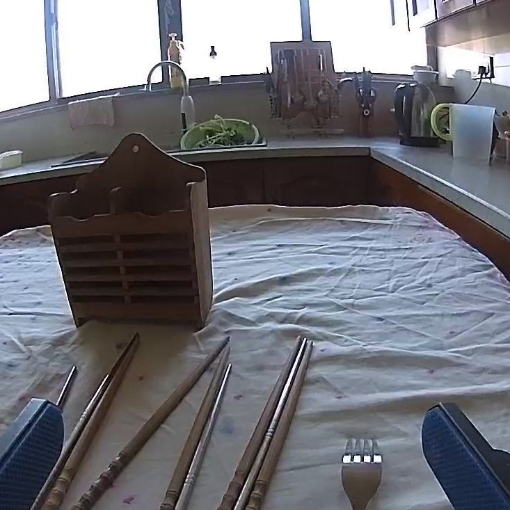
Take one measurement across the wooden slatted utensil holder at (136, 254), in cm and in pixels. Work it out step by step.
Physical span ≈ 19.1 cm
Opposite edges: (124, 137), (134, 324)
Apparent span = √((134 − 124)² + (324 − 137)²) = 187 px
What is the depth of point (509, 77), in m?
1.192
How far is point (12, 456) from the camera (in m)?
0.076
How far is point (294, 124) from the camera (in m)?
1.694
